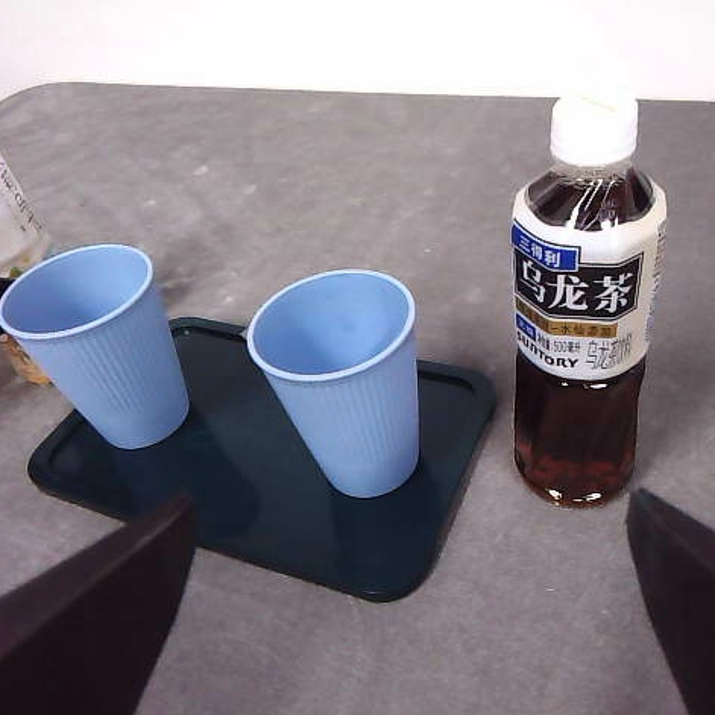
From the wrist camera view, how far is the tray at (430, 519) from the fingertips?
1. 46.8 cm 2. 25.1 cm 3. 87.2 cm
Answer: 2
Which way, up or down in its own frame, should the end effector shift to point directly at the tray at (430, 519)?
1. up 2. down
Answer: 2
